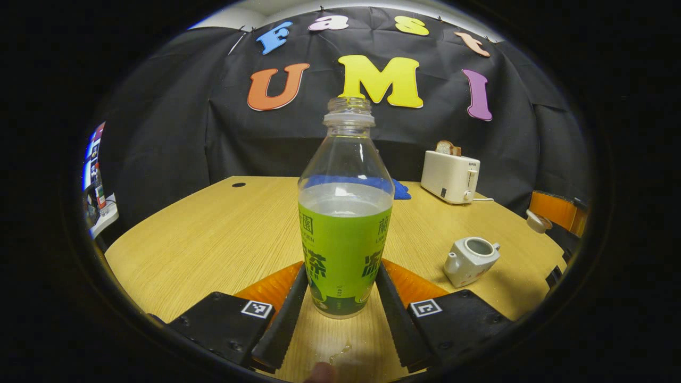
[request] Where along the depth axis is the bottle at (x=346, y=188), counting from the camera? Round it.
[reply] 8 cm.
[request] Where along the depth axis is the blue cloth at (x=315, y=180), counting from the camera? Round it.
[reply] 9 cm.
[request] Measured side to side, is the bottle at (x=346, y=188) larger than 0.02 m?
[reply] Yes.
